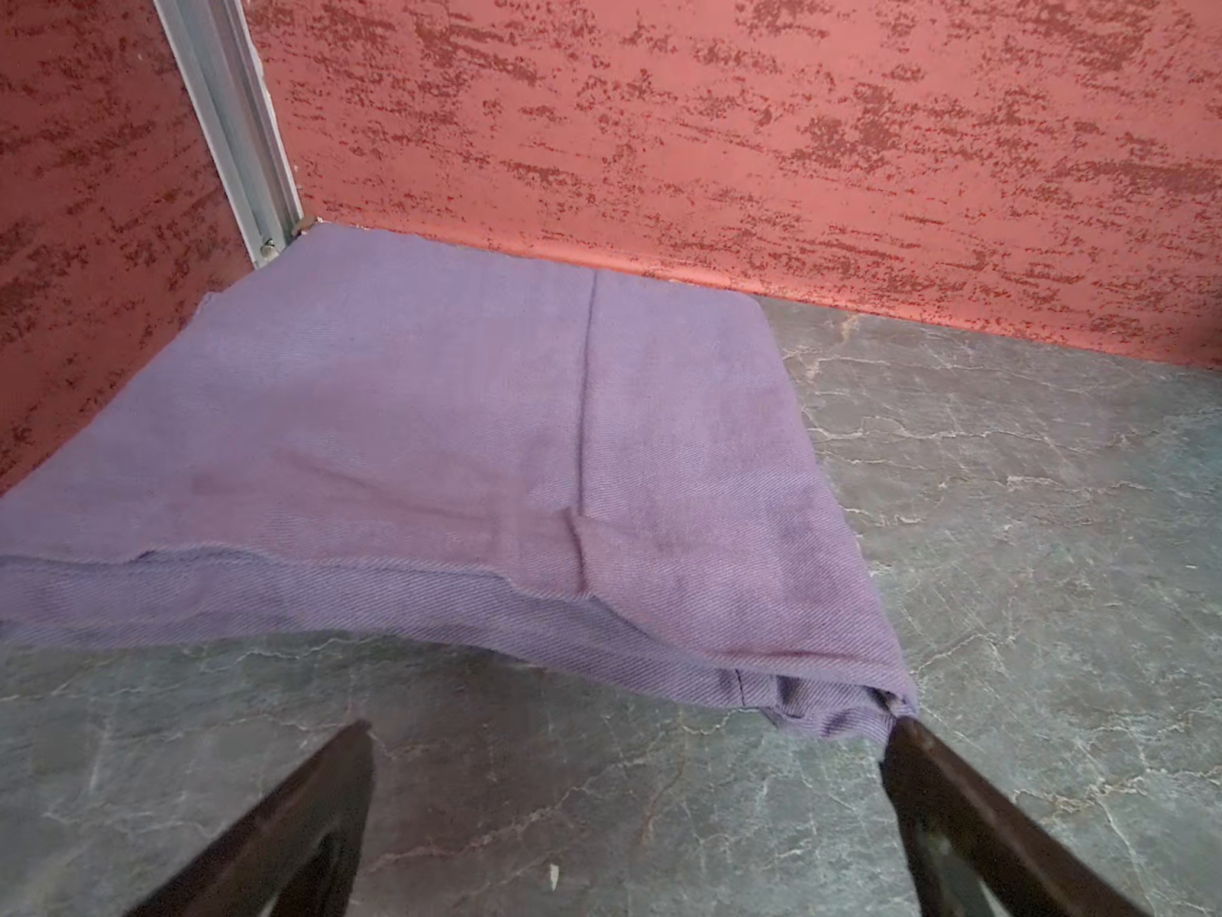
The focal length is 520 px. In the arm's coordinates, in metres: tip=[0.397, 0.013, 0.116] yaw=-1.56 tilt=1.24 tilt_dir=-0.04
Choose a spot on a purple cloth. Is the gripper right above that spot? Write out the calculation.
Purple cloth: pixel (428, 441)
Spot straight below the gripper: (577, 859)
Error right in the image ≈ -0.081 m
Error up in the image ≈ 0.148 m
Image right, in the arm's axes = (cos(yaw), sin(yaw)) = (cos(-1.56), sin(-1.56)) = (0.011, -1.000)
Image up, in the arm's axes = (-sin(yaw), cos(yaw)) = (1.000, 0.011)
Move = error right × image right + error up × image up = -0.081 × (0.011, -1.000) + 0.148 × (1.000, 0.011) = (0.147, 0.083) m
Goal = tip + move = (0.397, 0.013) + (0.147, 0.083) = (0.544, 0.096) m
Distance to move = √(0.147² + 0.083²) = 0.169 m
Lined up (within 0.02 m)? 0.169 ≥ 0.02, so no
